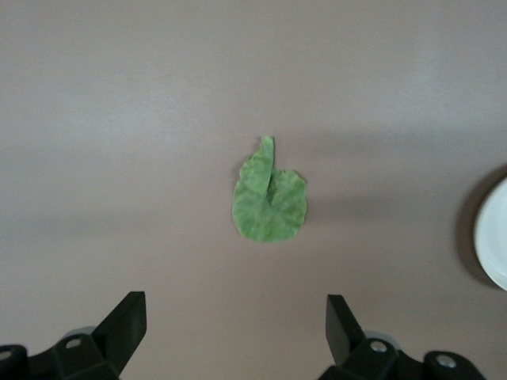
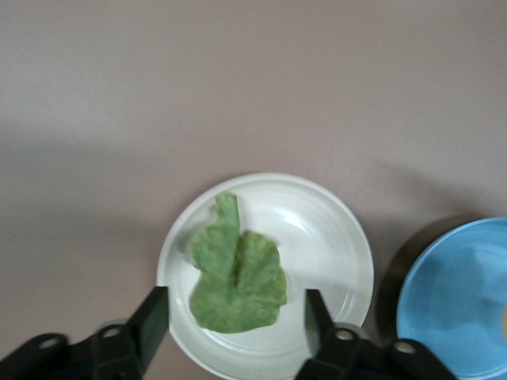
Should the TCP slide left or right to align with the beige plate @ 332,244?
Right.

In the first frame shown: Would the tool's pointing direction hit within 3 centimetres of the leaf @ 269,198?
No.

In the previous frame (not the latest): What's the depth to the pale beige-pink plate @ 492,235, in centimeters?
42.7 centimetres.

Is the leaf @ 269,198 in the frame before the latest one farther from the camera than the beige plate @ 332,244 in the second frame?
Yes.

